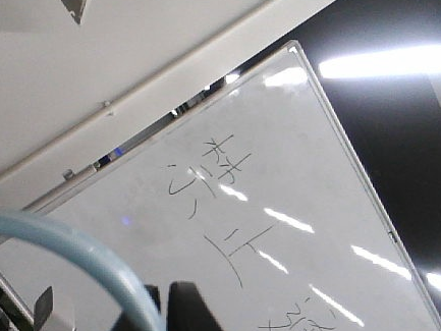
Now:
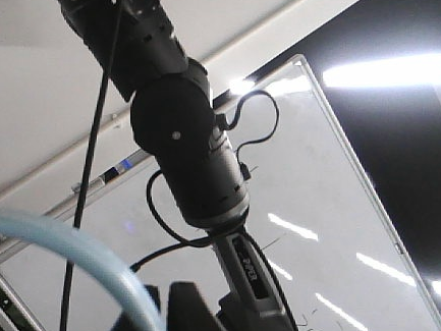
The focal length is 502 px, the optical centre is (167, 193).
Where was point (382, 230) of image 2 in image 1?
[376, 219]
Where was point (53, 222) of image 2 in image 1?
moved
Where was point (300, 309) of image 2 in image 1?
[293, 297]
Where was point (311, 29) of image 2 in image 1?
[306, 16]
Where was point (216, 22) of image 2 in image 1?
[210, 9]
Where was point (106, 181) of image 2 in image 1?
[98, 168]
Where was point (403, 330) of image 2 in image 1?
[397, 319]
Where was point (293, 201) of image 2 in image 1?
[287, 189]
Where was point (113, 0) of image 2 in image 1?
moved
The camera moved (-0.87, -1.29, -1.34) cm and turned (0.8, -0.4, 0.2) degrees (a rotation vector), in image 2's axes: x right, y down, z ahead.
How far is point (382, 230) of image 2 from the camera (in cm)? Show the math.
In image 1: (376, 219)
Lens distortion: small
Corrected for the turn = (376, 219) rotated by (-0.8, 0.4, -0.2) degrees = (380, 225)
Parallax in y = 225 − 230 = -5 px, too small to triangulate
Depth ≈ 126.4 cm
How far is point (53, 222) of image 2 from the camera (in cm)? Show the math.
In image 1: it moved, so can't triangulate
Depth ≈ 9.2 cm
